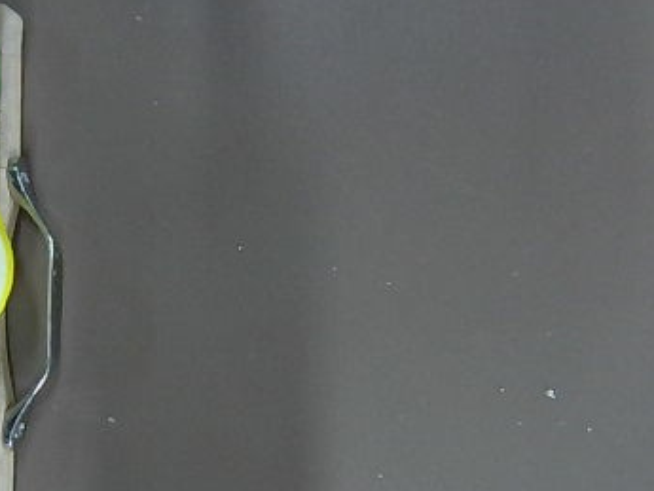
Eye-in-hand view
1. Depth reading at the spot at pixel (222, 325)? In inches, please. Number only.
13.9
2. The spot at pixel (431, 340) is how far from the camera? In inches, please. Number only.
13.6
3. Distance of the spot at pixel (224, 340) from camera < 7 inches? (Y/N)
N
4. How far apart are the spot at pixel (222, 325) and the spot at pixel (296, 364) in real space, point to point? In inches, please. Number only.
1.3
